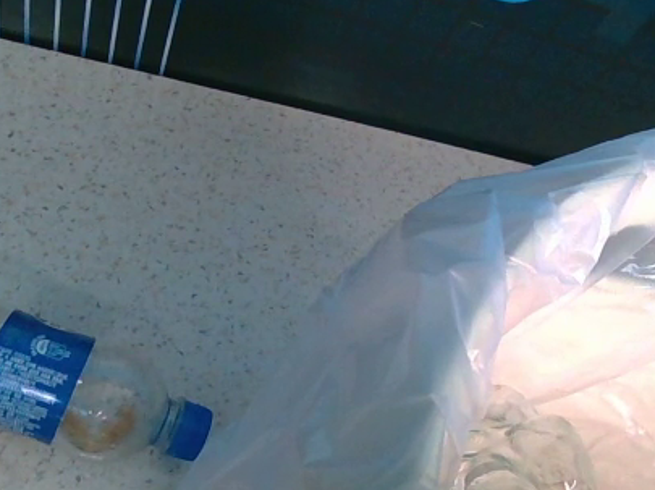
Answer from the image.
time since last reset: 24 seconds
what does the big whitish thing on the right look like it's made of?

thin, see-through plastic

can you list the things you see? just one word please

bottle

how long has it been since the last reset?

it's been 24 seconds since the last reset.

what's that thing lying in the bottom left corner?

it's a clear plastic bottle with a blue label and a blue cap.

Between the draped bag liner seen at <388, 335> and the surface at <123, 52>, which is further from where the shot was taken? Answer in a sentence.

Out of the surface at <123, 52> and the draped bag liner seen at <388, 335>, the one further from the camera is the surface at <123, 52>.

